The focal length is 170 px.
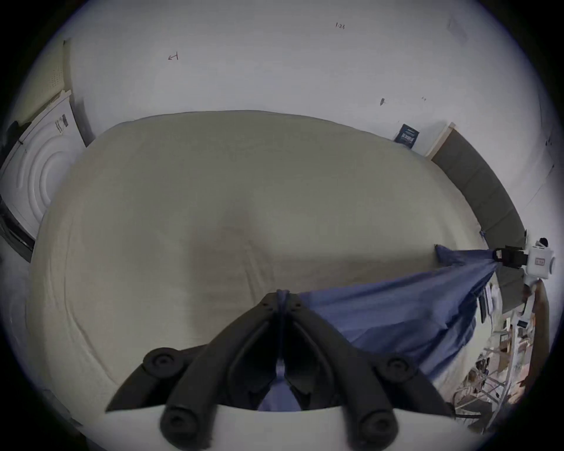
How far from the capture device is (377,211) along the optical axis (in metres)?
0.358

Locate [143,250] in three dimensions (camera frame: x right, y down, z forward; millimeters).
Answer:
(-235, 41, 217)

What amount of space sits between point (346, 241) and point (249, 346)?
0.272 metres

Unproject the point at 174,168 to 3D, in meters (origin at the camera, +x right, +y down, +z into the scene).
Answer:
(-0.255, -0.135, 0.325)

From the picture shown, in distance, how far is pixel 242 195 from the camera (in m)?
0.312

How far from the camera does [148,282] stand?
19.3 centimetres

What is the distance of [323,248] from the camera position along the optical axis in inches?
10.99

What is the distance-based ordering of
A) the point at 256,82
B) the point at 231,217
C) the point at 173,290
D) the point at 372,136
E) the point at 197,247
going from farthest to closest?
the point at 372,136
the point at 256,82
the point at 231,217
the point at 197,247
the point at 173,290

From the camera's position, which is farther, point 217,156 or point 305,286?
point 217,156

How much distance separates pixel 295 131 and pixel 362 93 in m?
0.462

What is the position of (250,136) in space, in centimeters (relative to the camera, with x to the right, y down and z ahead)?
(-9.7, -27.1, 44.8)

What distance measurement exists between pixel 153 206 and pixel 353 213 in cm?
41.4

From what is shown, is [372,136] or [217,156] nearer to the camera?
[217,156]

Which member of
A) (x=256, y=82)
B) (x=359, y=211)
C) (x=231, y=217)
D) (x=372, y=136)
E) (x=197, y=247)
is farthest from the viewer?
(x=372, y=136)

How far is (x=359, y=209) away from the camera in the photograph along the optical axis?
350 millimetres

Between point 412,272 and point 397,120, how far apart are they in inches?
34.94

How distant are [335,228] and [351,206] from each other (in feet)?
0.278

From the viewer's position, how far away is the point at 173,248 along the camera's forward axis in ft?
0.760

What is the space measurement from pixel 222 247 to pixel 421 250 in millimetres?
457

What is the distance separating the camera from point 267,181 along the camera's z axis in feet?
1.129

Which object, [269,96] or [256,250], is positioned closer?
[256,250]

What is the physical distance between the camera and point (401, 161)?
1.907 feet

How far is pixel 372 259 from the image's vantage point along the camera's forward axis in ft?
0.932
